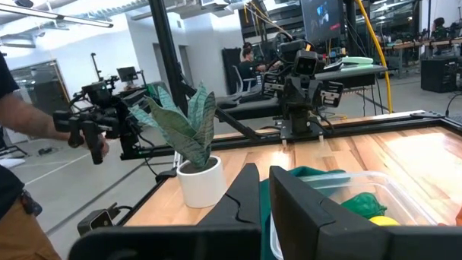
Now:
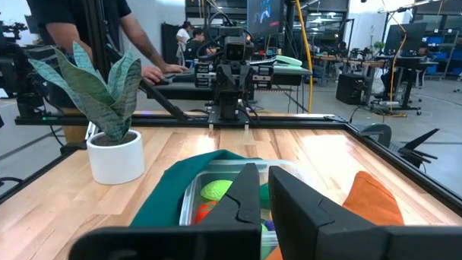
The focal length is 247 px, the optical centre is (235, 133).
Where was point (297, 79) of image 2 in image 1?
[370, 78]
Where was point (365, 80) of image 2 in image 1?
[460, 61]
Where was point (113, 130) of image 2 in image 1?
[197, 158]
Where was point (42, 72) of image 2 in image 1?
[139, 116]
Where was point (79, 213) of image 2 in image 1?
hidden
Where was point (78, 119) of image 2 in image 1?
[166, 150]
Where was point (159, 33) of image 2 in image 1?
[221, 59]
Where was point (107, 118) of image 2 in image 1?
[191, 148]
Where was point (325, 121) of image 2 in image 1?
[413, 119]
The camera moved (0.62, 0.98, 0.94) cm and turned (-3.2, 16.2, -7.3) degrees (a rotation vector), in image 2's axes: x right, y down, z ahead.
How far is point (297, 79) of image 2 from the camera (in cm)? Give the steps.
In image 1: (370, 78)
Lens distortion: small
With the camera's turn undone = (370, 78) rotated by (3.2, -16.2, 7.3) degrees = (297, 82)
Shift in y = 82 - 79 = 3 px, too small to triangulate
Depth ≈ 106.1 cm
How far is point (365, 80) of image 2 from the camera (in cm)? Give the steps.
In image 1: (460, 61)
Lens distortion: small
With the camera's turn undone = (460, 61) rotated by (3.2, -16.2, 7.3) degrees = (365, 81)
Shift in y = 81 - 80 = 1 px, too small to triangulate
Depth ≈ 409.3 cm
